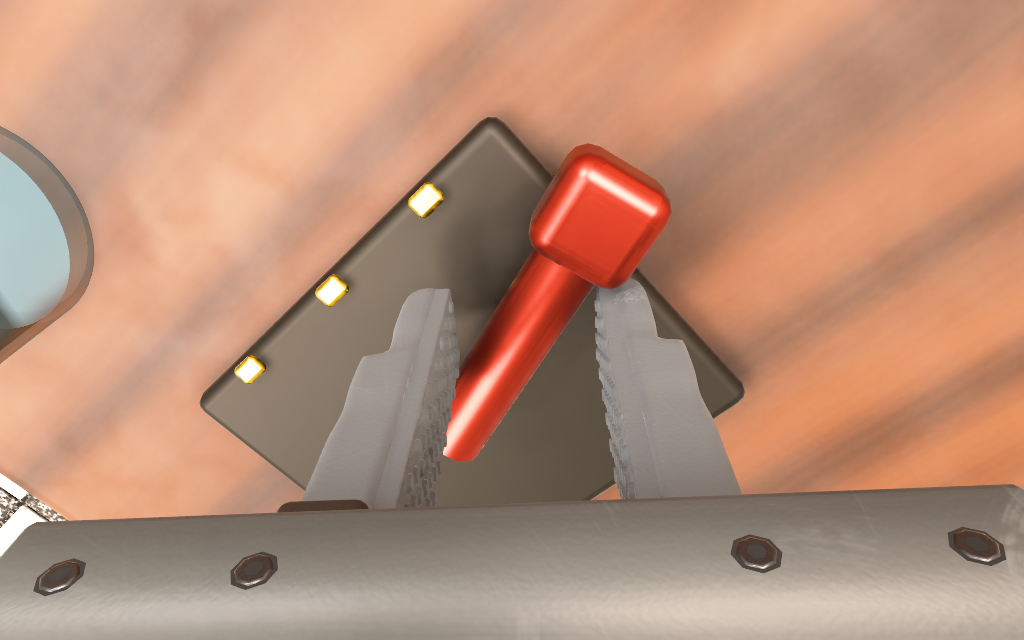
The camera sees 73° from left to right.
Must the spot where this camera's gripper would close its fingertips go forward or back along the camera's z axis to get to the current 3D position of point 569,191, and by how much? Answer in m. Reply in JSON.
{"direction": "back", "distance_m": 0.027}

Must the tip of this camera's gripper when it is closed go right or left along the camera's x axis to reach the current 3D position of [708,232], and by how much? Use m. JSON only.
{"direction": "right", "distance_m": 0.045}

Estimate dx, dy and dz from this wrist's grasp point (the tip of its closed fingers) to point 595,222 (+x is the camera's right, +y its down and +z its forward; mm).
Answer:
(13, -20, -25)

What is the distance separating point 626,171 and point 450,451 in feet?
0.256

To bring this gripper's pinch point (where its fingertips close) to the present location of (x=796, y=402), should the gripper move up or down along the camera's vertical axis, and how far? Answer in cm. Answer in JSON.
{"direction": "down", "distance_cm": 2.2}

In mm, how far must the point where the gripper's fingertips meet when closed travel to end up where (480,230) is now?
25

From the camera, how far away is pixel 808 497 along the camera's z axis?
74mm

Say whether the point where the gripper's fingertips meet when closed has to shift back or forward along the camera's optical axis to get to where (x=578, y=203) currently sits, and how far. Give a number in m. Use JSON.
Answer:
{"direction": "back", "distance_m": 0.027}

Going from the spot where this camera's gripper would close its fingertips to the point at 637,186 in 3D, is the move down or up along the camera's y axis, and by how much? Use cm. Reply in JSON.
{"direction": "up", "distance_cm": 2.6}

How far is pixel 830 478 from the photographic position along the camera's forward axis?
202mm

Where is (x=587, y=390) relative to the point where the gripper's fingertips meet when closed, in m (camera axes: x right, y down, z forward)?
(0.017, 0.019, 0.022)

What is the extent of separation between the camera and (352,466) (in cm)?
10.4

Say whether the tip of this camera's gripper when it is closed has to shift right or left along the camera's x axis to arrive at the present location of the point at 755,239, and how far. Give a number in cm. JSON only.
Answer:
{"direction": "right", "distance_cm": 5.7}

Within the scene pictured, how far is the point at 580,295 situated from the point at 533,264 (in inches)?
0.48

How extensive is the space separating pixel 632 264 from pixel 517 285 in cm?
2.6

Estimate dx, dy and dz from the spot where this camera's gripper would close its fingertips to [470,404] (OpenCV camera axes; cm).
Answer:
(-1.3, 1.9, -0.2)

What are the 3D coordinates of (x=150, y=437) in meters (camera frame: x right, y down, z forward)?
(-0.111, 0.036, 0.214)

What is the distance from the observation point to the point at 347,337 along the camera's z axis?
0.604 ft

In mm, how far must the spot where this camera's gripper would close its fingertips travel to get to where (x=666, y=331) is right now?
38

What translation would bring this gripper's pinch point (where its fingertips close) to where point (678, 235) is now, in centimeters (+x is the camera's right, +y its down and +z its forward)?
(3.8, -2.1, 1.0)
